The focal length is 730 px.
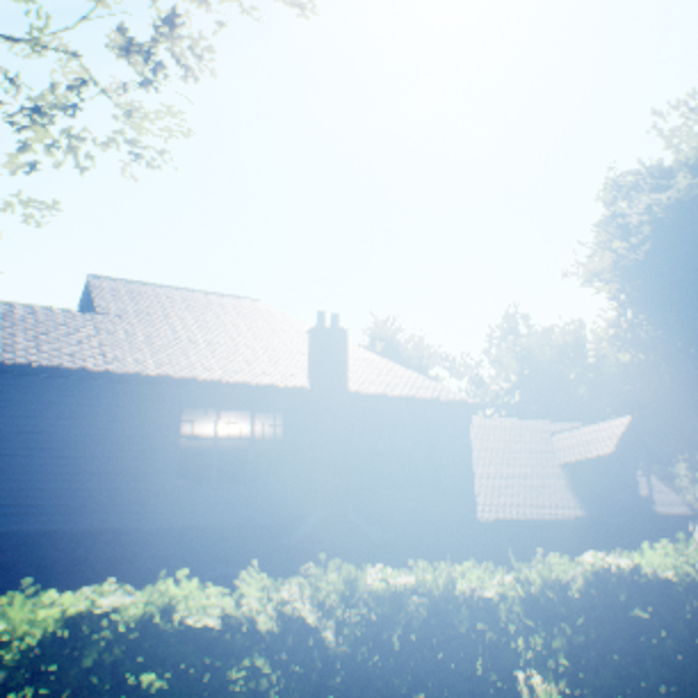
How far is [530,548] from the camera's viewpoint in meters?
23.4

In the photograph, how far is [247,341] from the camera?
22.7 m

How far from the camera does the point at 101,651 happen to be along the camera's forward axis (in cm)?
819

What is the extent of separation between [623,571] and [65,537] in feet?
38.5

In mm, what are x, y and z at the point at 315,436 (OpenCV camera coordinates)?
(-737, 2153, 20226)

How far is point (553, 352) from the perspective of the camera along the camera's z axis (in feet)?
243

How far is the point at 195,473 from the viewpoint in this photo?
34.1 meters

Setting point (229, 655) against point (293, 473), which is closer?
point (229, 655)

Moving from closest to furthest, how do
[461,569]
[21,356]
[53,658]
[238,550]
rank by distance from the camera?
[53,658] → [461,569] → [21,356] → [238,550]

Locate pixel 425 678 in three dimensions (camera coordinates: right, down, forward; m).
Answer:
(1.03, 3.97, 9.83)

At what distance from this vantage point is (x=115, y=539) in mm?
17910

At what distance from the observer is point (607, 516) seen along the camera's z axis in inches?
987

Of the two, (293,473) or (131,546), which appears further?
(293,473)

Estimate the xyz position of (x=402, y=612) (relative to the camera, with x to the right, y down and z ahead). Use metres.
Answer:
(0.77, 3.27, 10.06)

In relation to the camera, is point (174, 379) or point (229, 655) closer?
point (229, 655)

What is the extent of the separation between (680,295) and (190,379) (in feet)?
143

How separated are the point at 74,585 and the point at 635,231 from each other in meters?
44.5

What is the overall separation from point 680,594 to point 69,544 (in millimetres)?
12468

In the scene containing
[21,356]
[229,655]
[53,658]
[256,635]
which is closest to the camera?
[53,658]

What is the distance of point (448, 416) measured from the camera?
76.1 ft

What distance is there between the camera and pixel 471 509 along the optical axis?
2272 centimetres

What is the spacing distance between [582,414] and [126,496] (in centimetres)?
6639

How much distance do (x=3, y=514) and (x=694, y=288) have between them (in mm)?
44141
